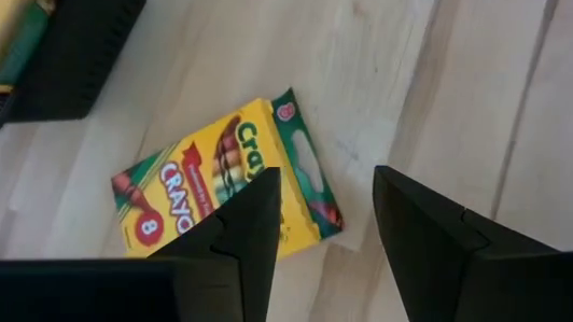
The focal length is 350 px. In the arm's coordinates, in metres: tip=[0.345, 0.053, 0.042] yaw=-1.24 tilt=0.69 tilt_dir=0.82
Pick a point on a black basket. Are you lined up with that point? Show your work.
Black basket: at (63, 78)
Where the gripper would land if lowered vertically: (365, 195)
Gap right in the picture ≈ -0.151 m
Gap up in the picture ≈ 0.060 m
Picture right, in the arm's axes = (cos(yaw), sin(yaw)) = (cos(-1.24), sin(-1.24)) = (0.325, -0.946)
Picture up, in the arm's axes = (-sin(yaw), cos(yaw)) = (0.946, 0.325)
Move = gap right * picture right + gap up * picture up = -0.151 * (0.325, -0.946) + 0.060 * (0.946, 0.325) = (0.008, 0.162) m
Target = tip + move = (0.345, 0.053) + (0.008, 0.162) = (0.353, 0.215) m
Distance to move = sqrt(0.008^2 + 0.162^2) = 0.162 m
Lined up (within 0.02 m)? 0.162 >= 0.02, so no
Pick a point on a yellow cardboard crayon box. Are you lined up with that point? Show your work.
Yellow cardboard crayon box: at (176, 186)
Where the gripper would land if lowered vertically: (365, 195)
Gap right in the picture ≈ -0.091 m
Gap up in the picture ≈ 0.005 m
Picture right, in the arm's axes = (cos(yaw), sin(yaw)) = (cos(-1.24), sin(-1.24)) = (0.325, -0.946)
Picture up, in the arm's axes = (-sin(yaw), cos(yaw)) = (0.946, 0.325)
Move = gap right * picture right + gap up * picture up = -0.091 * (0.325, -0.946) + 0.005 * (0.946, 0.325) = (-0.025, 0.088) m
Target = tip + move = (0.345, 0.053) + (-0.025, 0.088) = (0.320, 0.141) m
Distance to move = sqrt((-0.025)^2 + 0.088^2) = 0.091 m
Lined up (within 0.02 m)? 0.091 >= 0.02, so no
